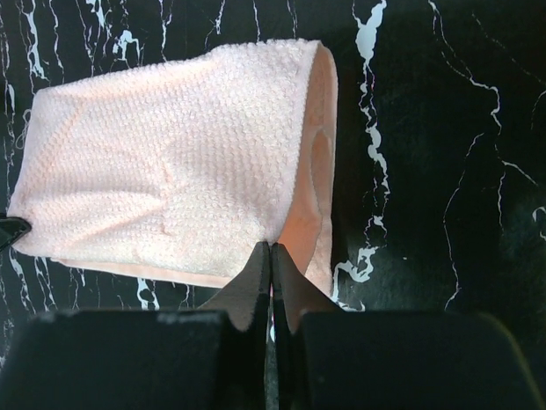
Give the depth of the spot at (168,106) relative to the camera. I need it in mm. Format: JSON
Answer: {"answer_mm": 218}
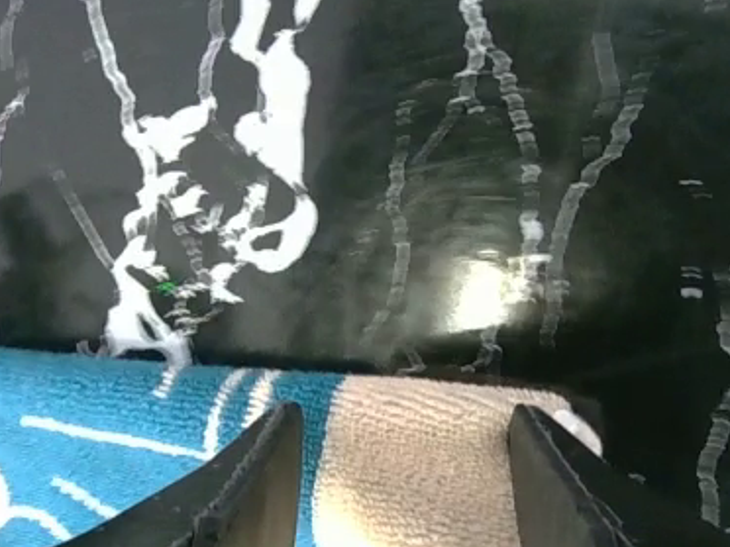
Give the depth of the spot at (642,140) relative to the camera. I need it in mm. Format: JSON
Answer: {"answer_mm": 135}
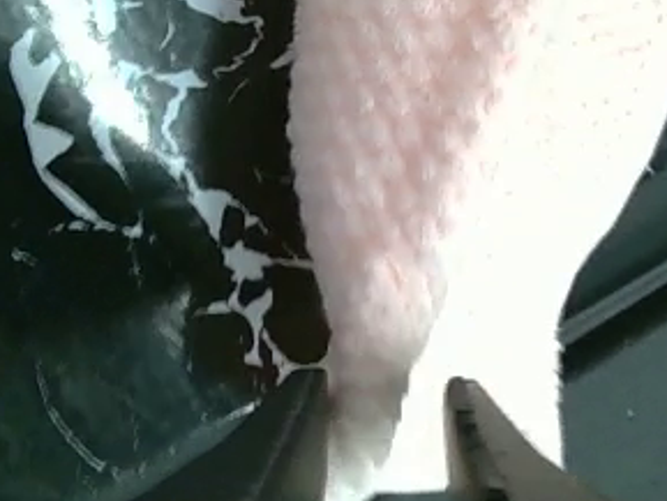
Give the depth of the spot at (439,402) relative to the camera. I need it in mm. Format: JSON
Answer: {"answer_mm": 164}
